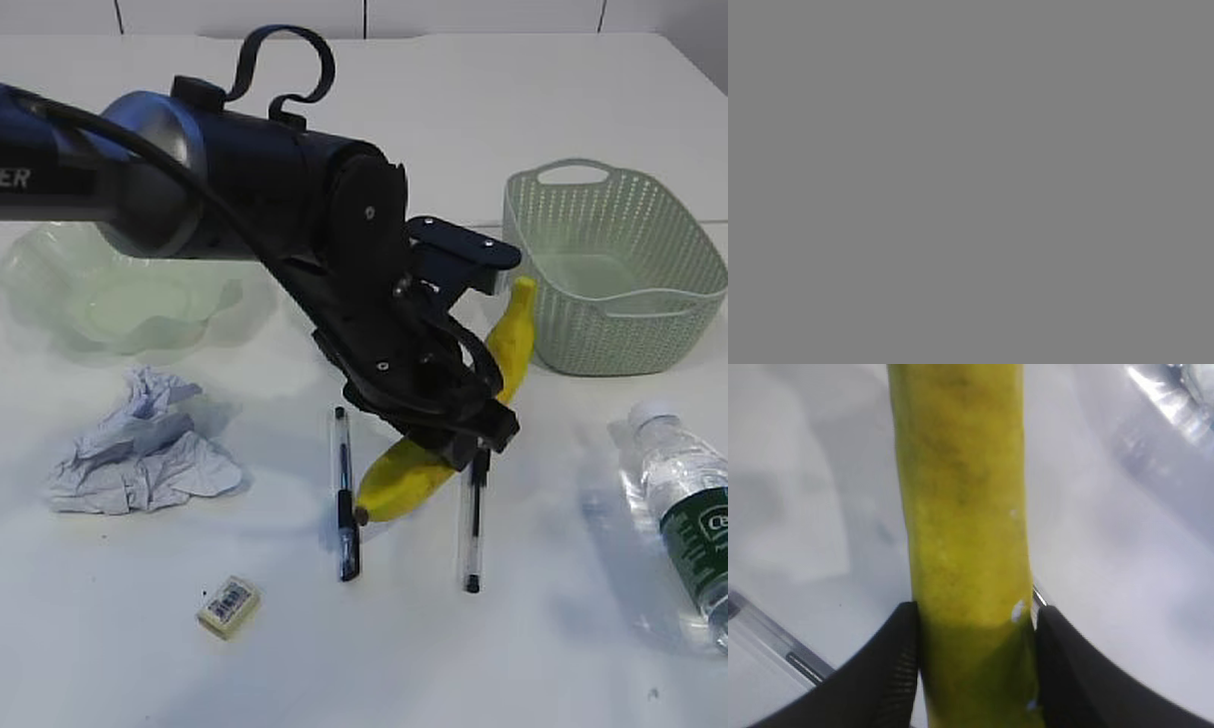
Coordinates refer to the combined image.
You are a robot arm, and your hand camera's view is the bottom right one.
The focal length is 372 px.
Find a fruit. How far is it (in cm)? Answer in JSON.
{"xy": [964, 515], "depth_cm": 9.7}
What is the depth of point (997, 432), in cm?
9.7
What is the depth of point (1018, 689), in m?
0.101
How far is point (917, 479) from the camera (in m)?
0.098
